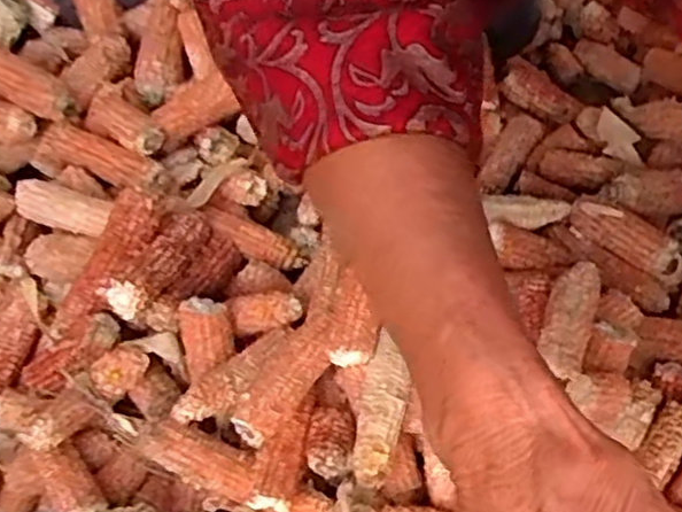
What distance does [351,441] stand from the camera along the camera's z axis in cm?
47.8

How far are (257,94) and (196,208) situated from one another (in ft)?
1.01

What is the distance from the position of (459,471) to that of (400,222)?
0.284 feet

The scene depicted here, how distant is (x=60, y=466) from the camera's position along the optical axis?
0.52m

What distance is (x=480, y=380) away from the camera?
0.770 ft

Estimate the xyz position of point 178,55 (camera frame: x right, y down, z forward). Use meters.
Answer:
(-0.128, -0.159, 0.707)

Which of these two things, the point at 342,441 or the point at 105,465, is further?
the point at 105,465

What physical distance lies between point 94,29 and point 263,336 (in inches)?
12.70

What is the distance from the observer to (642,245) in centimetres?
52.6

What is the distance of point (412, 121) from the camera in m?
0.29

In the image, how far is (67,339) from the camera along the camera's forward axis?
573 millimetres

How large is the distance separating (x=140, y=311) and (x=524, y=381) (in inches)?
13.62

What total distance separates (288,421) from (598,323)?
7.87 inches

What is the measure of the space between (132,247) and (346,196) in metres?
0.31

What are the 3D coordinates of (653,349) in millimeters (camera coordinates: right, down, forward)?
(200, 59, 474)

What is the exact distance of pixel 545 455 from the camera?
0.22 metres

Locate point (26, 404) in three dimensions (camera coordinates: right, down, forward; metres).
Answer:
(-0.215, 0.107, 0.573)

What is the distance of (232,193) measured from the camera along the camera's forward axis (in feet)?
2.08

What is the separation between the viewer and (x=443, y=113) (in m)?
0.30

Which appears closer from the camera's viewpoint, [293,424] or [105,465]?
[293,424]
